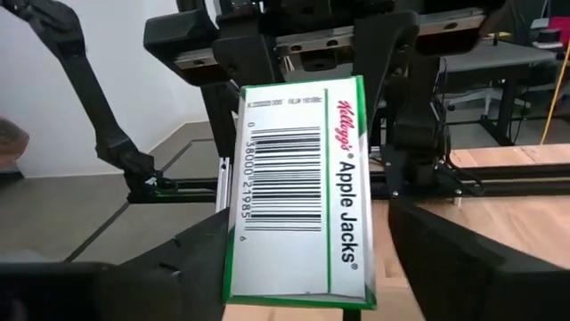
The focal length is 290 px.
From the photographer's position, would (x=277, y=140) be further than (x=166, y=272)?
Yes

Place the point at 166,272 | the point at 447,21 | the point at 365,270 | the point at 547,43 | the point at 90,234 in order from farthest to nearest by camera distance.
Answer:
1. the point at 90,234
2. the point at 547,43
3. the point at 447,21
4. the point at 365,270
5. the point at 166,272

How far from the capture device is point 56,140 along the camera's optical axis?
9.143 ft

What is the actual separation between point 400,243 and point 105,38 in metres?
3.190

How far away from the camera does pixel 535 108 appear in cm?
267.1

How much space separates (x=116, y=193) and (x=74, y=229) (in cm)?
46.4

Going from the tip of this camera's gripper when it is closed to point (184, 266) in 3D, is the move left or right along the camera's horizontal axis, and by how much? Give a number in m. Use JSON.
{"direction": "left", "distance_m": 0.033}

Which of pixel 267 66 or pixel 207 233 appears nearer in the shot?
pixel 207 233

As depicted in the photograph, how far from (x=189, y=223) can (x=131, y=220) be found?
1.571 feet

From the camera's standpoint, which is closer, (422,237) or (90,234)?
(422,237)

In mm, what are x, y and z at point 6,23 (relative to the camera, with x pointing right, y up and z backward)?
(-2282, 1098, -2296)

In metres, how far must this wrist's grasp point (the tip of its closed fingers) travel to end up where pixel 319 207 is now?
0.025

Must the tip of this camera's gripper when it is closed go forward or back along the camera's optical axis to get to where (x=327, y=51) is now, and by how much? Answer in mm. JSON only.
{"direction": "forward", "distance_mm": 61}

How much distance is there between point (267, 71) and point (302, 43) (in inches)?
1.12

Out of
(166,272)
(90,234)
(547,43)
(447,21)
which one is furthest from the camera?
(90,234)

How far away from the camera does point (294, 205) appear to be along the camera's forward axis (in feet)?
0.283

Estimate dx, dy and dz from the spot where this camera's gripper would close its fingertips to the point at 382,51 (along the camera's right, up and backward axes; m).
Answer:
(0.033, 0.070, -0.027)

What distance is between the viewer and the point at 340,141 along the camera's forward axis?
90 mm

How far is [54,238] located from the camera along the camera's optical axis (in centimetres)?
201.5

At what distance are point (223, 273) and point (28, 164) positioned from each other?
13.070 ft

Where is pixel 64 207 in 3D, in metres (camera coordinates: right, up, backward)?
(-1.904, -0.393, -2.393)

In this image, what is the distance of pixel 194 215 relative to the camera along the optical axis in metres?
2.045

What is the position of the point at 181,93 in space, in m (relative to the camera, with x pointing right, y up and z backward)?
(-1.350, 0.832, -3.537)

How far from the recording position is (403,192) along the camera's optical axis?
0.530 m

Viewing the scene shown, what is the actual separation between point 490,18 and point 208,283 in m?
0.173

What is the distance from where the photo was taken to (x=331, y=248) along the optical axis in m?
0.080

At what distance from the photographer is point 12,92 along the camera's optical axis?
2.577 metres
